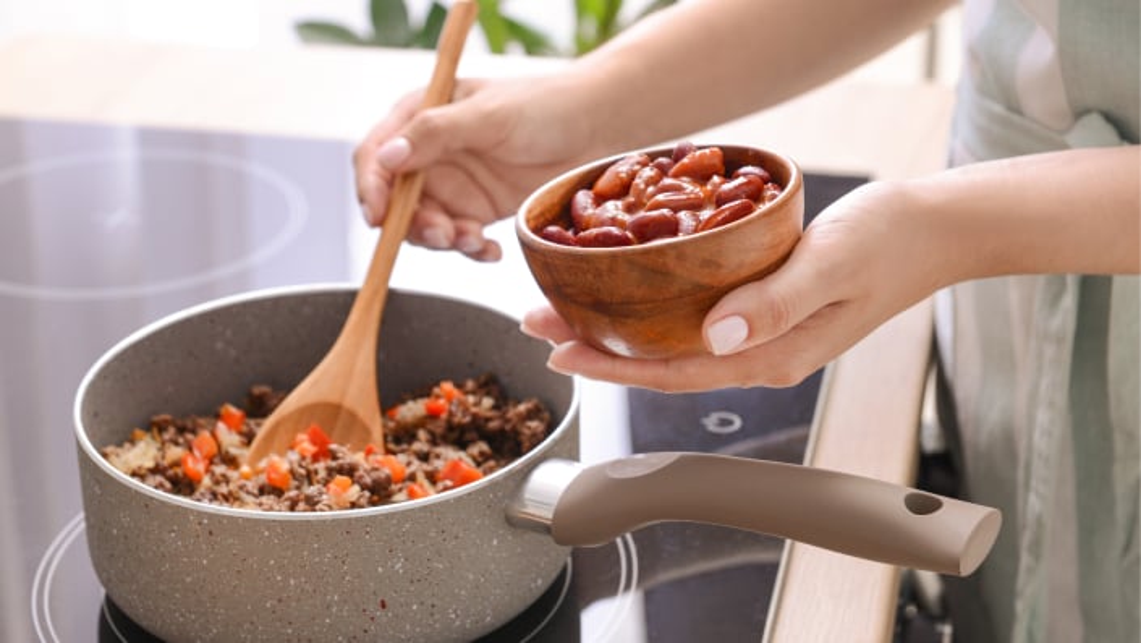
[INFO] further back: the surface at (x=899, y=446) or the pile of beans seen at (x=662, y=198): the surface at (x=899, y=446)
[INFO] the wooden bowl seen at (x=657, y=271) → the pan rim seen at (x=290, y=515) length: 17 centimeters
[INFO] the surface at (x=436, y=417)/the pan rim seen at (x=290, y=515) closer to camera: the pan rim seen at (x=290, y=515)
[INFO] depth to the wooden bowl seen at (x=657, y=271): 88 centimeters
